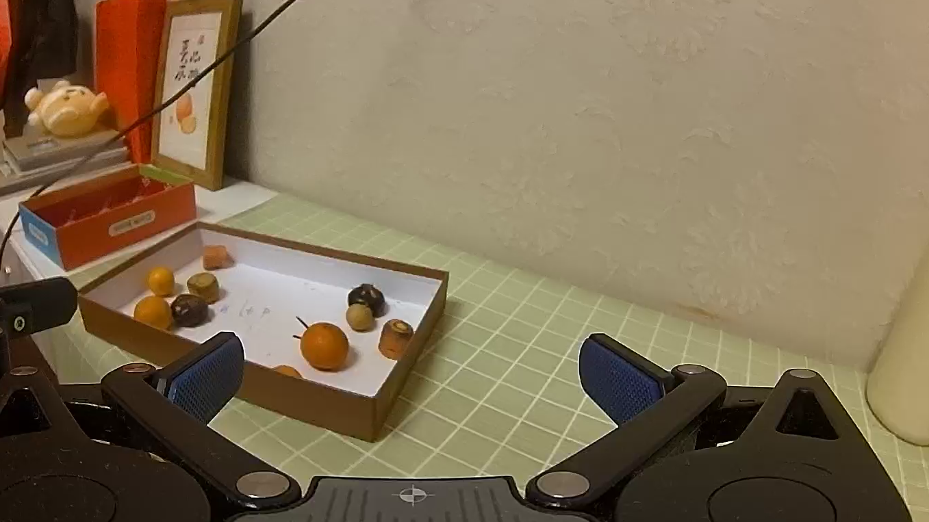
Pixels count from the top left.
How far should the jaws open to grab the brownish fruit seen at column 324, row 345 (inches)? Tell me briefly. Approximately 1.7 inches.
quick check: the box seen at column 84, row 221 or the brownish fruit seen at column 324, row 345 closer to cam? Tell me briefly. Closer: the brownish fruit
